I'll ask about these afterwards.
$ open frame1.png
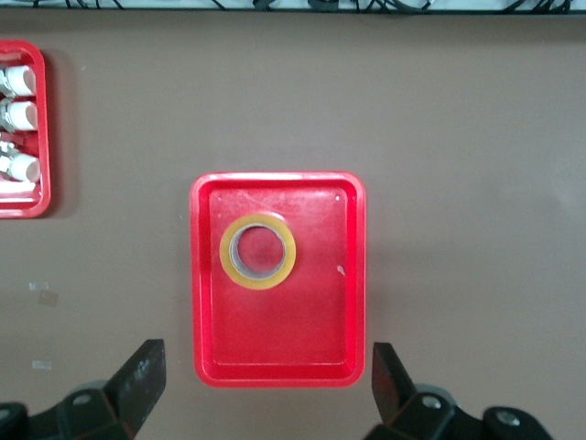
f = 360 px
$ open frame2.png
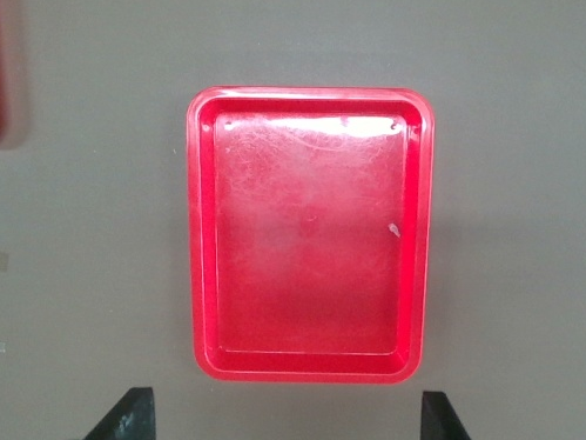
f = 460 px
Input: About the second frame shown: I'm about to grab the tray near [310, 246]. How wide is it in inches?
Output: 10.5 inches
